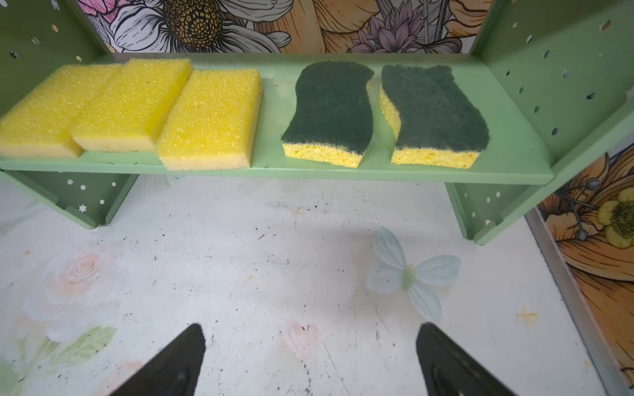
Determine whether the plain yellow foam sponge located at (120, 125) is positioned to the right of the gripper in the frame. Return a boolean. False
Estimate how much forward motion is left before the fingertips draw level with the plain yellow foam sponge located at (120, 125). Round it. ~5 inches.
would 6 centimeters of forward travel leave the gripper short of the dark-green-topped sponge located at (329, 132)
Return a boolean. True
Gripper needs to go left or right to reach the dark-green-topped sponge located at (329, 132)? Right.
